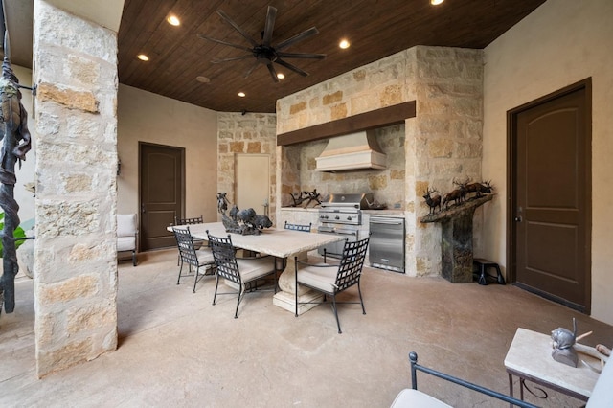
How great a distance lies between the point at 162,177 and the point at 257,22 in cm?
372

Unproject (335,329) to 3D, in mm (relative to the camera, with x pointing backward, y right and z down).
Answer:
(-2012, 241, 1037)

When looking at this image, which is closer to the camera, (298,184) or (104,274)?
(104,274)

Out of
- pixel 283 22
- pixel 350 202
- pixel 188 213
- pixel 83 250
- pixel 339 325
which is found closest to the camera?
pixel 83 250

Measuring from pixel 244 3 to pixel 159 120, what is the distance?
3416mm

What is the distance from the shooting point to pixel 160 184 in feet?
16.9

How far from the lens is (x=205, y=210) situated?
5805mm

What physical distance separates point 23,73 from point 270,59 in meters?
3.66

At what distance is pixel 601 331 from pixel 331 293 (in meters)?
2.23

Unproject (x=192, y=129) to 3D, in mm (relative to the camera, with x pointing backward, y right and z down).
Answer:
(-5539, -2595, -1683)

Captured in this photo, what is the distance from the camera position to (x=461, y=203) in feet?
10.5

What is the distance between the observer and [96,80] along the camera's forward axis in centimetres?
164

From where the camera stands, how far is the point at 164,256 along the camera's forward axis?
453 centimetres

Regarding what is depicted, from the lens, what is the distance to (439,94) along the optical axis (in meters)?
3.44

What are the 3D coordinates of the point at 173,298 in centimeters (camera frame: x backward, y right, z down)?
(-263, -143, 102)

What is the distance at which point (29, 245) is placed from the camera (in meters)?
2.79

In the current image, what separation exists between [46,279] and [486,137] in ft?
15.6

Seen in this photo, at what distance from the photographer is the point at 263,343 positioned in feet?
5.98

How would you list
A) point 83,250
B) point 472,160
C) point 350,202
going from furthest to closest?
point 350,202 > point 472,160 > point 83,250

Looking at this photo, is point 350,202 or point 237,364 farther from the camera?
point 350,202

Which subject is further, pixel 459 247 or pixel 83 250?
pixel 459 247

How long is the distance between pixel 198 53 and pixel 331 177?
3.17 meters

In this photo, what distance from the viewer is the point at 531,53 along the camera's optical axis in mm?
2814
